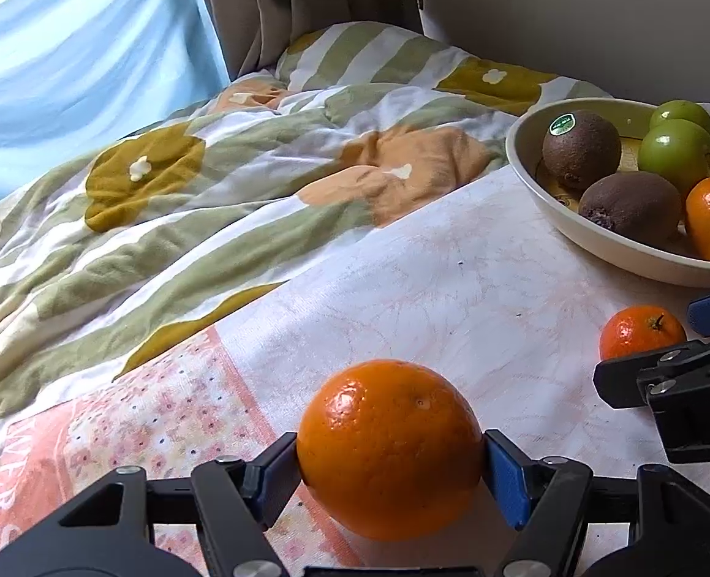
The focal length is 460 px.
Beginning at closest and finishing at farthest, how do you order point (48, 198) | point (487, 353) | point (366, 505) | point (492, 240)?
point (366, 505)
point (487, 353)
point (492, 240)
point (48, 198)

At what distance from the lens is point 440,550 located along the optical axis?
0.458 ft

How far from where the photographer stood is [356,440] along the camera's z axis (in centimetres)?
11.9

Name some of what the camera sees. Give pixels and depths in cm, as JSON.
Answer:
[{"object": "white cloth", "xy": [461, 293], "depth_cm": 22.6}]

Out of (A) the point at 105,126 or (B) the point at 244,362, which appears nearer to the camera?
(B) the point at 244,362

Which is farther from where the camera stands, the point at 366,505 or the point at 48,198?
the point at 48,198

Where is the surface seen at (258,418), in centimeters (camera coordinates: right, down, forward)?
(-4.4, 5.7, 19.5)

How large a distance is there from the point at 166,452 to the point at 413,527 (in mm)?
128

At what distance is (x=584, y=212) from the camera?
21.3 cm

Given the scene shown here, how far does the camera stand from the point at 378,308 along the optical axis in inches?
9.00

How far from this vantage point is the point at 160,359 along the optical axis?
24.4cm

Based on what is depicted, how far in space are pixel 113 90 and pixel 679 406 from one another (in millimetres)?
1437

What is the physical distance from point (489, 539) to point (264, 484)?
89 mm

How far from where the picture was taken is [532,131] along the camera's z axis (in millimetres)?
281

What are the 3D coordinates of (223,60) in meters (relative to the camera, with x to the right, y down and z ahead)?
(-0.374, -0.645, 1.134)

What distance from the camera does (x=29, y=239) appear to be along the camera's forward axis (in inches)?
29.12

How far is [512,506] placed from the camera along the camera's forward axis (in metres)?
0.100

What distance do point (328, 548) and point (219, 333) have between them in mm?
133
